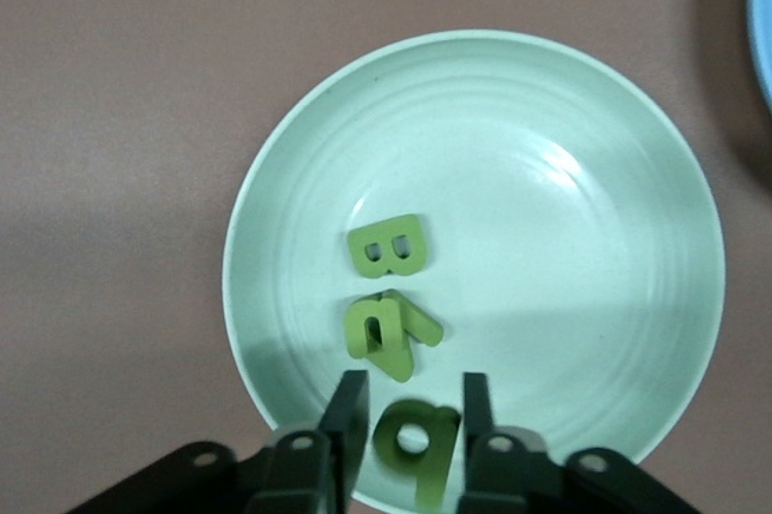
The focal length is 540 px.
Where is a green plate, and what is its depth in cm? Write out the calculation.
Position in the image: (570, 279)
Opposite edges: (233, 211), (724, 268)
Size in the image = sqrt((724 - 233)^2 + (268 - 211)^2) = 494 px
Real size: about 19.4 cm
Distance = focal length * real size / size in the image = 540 * 19.4 / 494 = 21.2 cm
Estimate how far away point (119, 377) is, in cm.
23.5
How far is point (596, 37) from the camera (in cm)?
23.2
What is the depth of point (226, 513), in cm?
10.7
